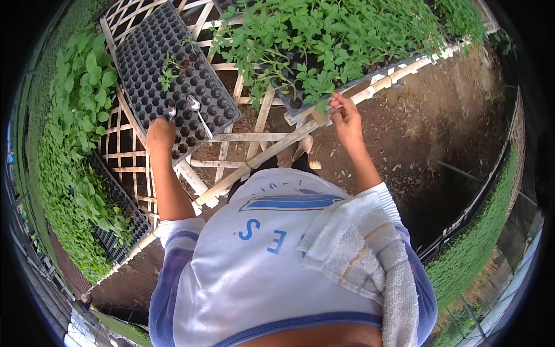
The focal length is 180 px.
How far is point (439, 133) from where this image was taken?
4.781 feet

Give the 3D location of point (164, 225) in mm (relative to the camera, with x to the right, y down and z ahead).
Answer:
(-253, 116, 323)

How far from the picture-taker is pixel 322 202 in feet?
0.703

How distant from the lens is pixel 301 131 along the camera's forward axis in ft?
1.717

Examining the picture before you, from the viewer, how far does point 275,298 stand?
137 mm

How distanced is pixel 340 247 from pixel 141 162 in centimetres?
76.9

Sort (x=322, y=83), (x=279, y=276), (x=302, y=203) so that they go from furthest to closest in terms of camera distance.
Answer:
1. (x=322, y=83)
2. (x=302, y=203)
3. (x=279, y=276)

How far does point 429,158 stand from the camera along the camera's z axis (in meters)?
1.590

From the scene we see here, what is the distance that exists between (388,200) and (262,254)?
1.120 ft

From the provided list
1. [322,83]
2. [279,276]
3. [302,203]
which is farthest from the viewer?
[322,83]

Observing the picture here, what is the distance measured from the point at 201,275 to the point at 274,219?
0.335ft

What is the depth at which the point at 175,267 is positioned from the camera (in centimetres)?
21.5

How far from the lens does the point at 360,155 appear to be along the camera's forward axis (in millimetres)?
374

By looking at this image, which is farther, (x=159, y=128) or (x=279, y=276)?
(x=159, y=128)

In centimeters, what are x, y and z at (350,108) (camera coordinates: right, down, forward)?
(16.2, -14.6, 36.4)

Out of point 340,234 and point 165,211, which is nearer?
point 340,234

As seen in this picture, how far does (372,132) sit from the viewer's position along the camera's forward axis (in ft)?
4.687

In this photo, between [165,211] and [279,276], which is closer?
[279,276]

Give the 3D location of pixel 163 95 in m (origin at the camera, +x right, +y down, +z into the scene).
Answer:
(-0.373, -0.250, 0.445)

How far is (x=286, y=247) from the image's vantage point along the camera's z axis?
0.171m

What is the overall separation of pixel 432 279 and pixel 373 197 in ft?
4.870

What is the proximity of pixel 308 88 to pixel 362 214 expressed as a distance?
0.288 m

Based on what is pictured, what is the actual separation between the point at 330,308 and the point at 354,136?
34.1 cm
